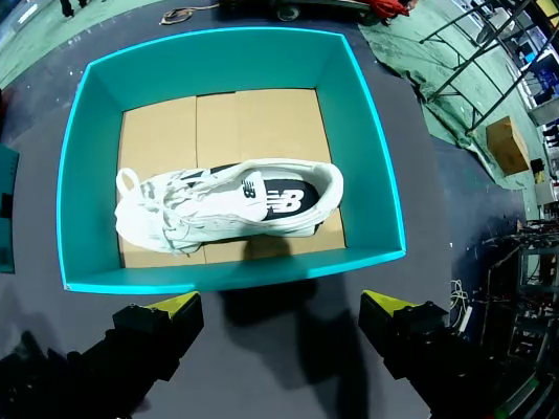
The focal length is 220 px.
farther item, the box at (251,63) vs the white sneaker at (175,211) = the box
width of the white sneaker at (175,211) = 74 millimetres
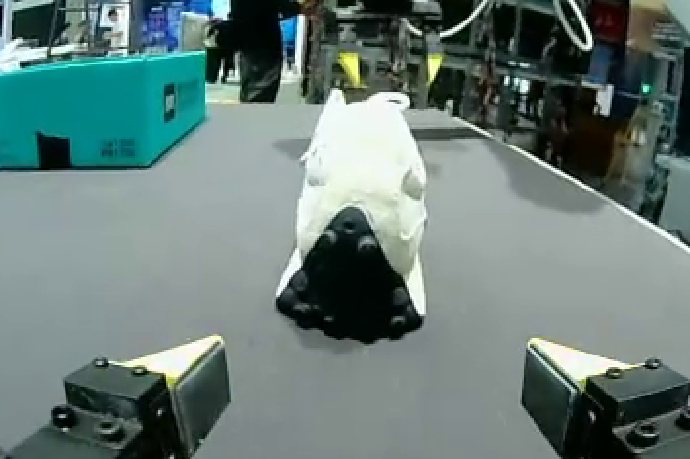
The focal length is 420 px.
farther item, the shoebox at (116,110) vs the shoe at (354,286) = the shoebox
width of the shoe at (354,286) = 73 millimetres
